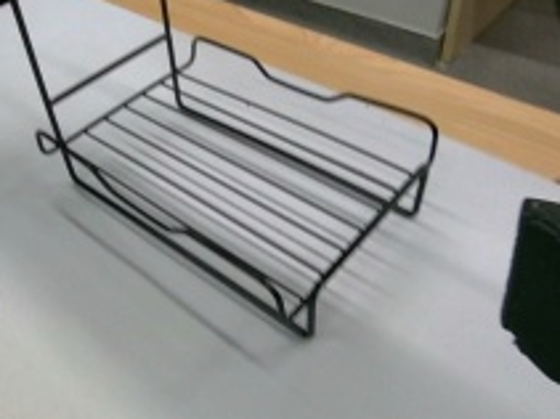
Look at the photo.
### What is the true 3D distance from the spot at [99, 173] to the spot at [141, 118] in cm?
roughly 6.6 cm

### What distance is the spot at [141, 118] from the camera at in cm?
roughly 42.9 cm

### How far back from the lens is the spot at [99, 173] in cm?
roughly 38.5 cm

